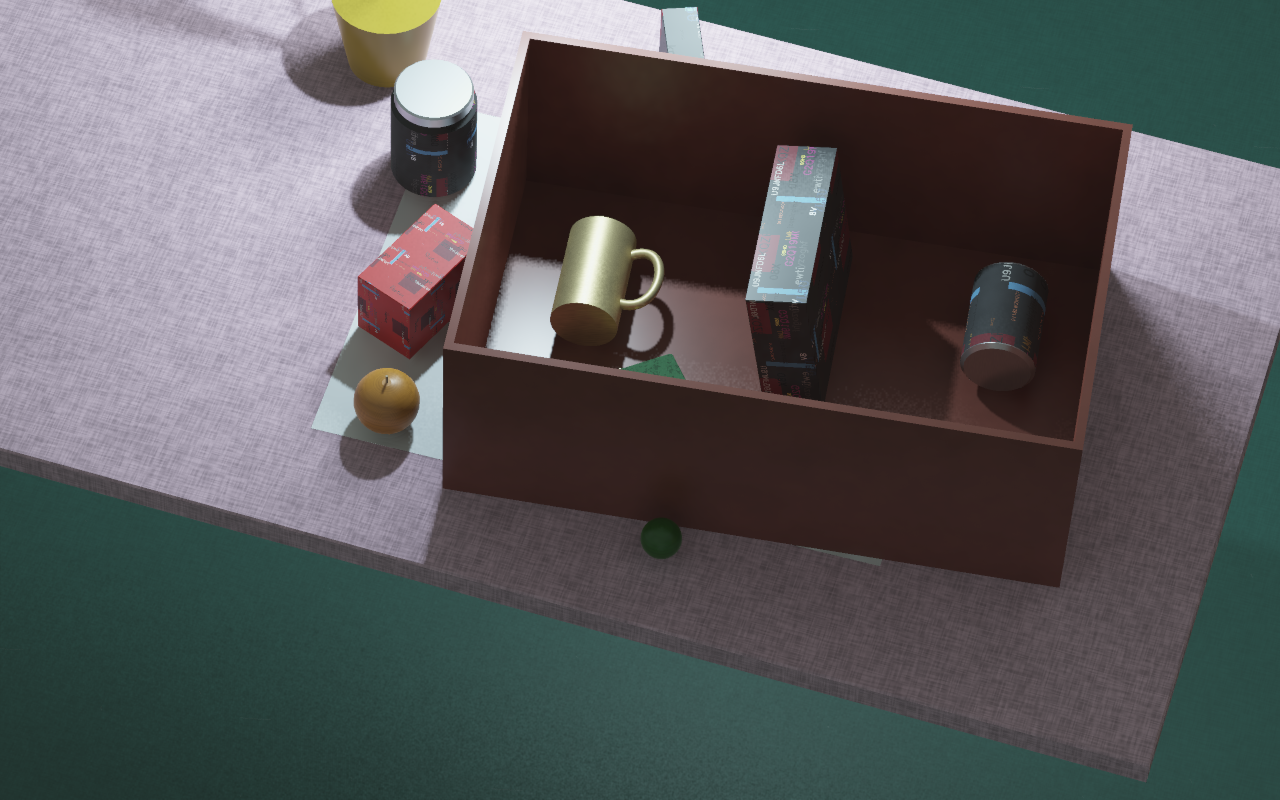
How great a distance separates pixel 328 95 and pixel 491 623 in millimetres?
909

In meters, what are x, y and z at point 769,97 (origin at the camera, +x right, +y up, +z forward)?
(0.126, 0.295, 5.084)

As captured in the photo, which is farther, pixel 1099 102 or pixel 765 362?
pixel 1099 102

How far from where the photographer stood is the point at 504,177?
16.566 ft

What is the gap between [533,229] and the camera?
5.21m

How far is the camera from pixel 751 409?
190.32 inches

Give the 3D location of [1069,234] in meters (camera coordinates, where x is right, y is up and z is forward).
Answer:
(0.426, 0.164, 5.169)

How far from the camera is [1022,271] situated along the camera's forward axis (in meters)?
5.11

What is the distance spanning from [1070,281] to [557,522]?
594mm

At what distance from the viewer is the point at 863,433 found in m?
4.83

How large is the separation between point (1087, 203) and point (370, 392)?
2.404ft

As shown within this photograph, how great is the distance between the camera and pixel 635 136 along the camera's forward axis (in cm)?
516.6

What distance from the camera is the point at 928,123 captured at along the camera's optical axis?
507.4 cm

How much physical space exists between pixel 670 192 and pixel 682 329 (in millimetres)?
162

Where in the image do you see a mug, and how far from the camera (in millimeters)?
[598,281], 5090 millimeters

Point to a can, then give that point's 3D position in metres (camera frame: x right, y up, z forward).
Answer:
(1004, 326), at (0.354, 0.071, 5.062)

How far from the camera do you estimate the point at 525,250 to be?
519.5cm

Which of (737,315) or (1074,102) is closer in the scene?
(737,315)

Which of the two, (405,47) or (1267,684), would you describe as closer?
(405,47)
